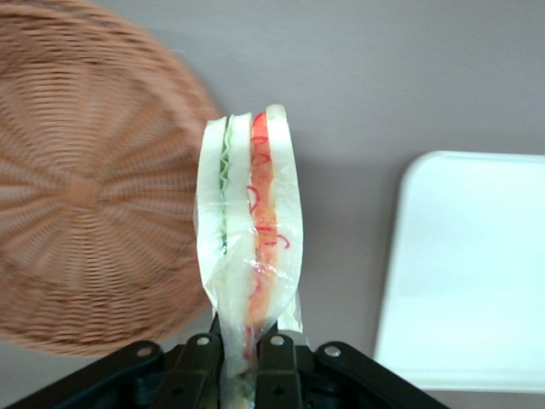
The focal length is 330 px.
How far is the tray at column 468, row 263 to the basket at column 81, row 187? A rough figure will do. About 0.39 m
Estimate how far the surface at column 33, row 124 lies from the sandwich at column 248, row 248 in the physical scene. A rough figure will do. About 0.26 m
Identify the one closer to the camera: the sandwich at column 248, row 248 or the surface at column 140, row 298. The sandwich at column 248, row 248
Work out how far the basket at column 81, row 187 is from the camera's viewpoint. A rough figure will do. About 0.30 m
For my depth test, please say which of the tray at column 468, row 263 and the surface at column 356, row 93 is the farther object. The tray at column 468, row 263
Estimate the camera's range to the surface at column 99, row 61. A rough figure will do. About 0.27 m
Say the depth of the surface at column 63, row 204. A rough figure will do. About 0.30 m
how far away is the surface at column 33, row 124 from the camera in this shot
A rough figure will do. About 0.28 m
